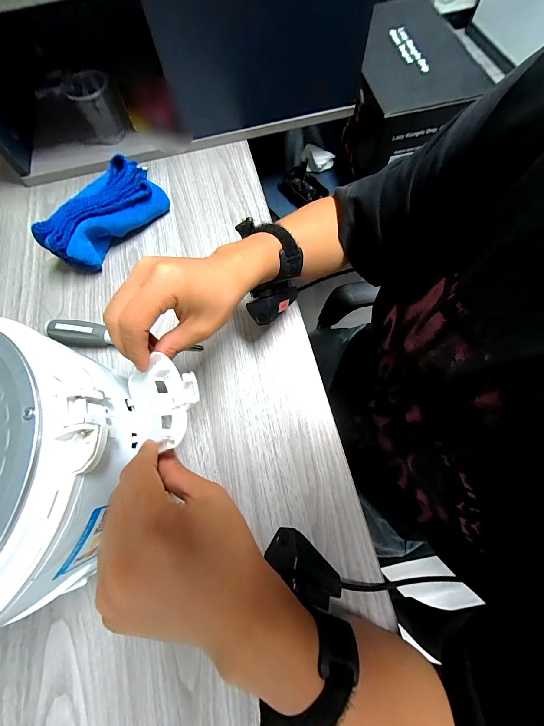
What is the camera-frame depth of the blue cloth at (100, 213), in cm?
40.1
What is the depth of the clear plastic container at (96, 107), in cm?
45.1
